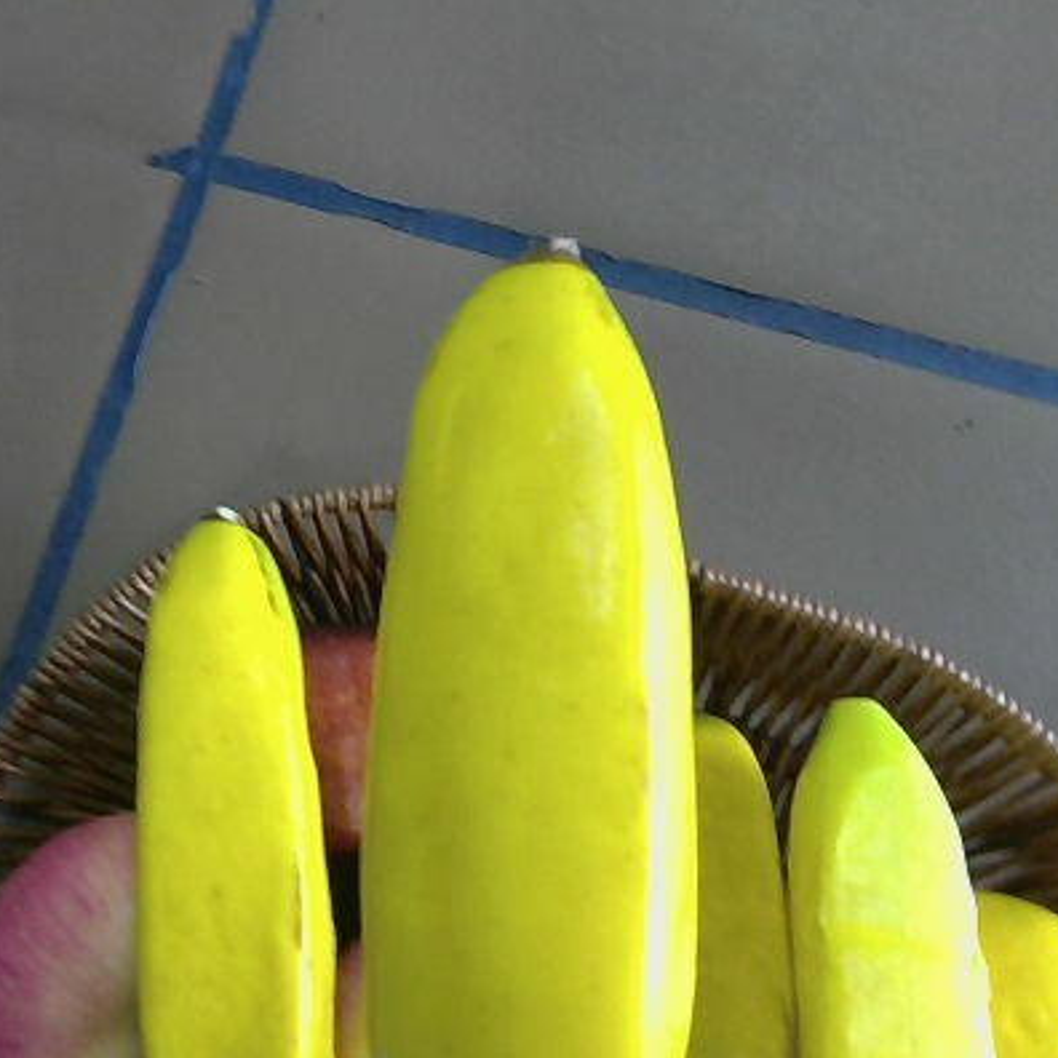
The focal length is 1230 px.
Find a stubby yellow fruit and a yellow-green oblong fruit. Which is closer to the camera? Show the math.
Stubby yellow fruit: pixel (893, 992), depth ≈ 24.0 cm
Yellow-green oblong fruit: pixel (530, 925), depth ≈ 11.6 cm
Comparison: 11.6 < 24.0
Answer: yellow-green oblong fruit
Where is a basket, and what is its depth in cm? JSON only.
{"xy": [1045, 837], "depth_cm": 30.1}
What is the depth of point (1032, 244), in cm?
35.9
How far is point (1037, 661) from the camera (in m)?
0.339
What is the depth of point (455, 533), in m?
0.129
